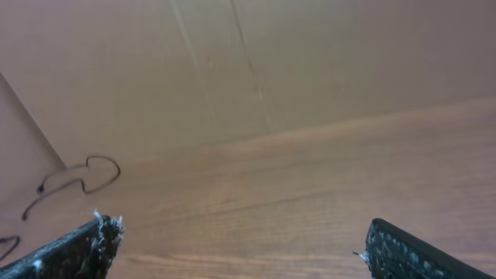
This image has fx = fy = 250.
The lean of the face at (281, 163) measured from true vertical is 90°.
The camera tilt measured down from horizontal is 25°.
